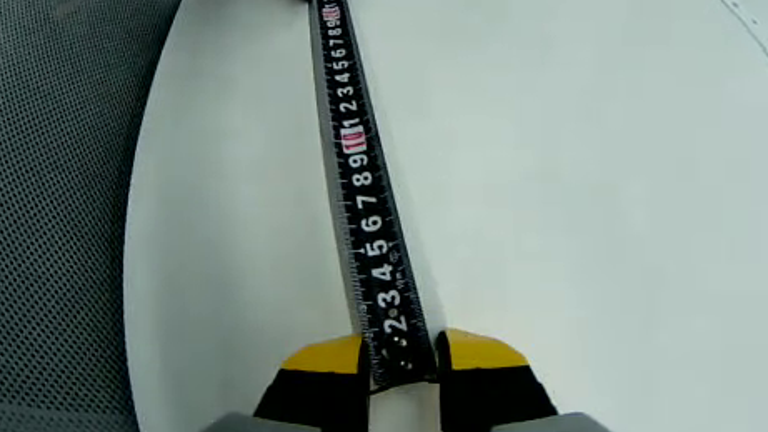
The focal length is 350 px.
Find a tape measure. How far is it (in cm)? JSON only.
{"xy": [377, 269], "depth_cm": 12.9}
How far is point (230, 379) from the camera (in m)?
0.117
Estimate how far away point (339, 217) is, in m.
0.151
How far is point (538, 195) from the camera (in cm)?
15.4
